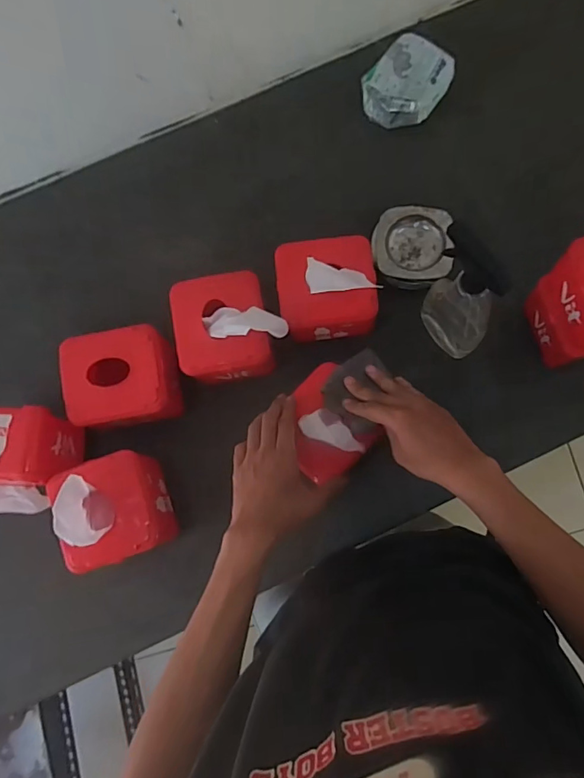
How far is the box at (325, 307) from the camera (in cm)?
62.8
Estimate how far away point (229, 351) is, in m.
0.596
